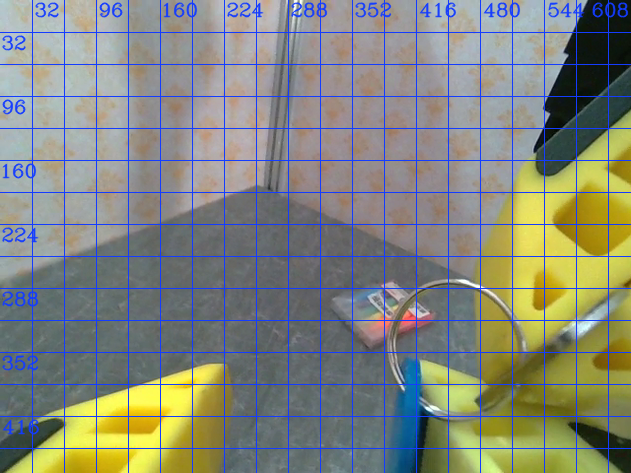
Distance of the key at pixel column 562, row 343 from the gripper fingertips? Around 5.5 centimetres.
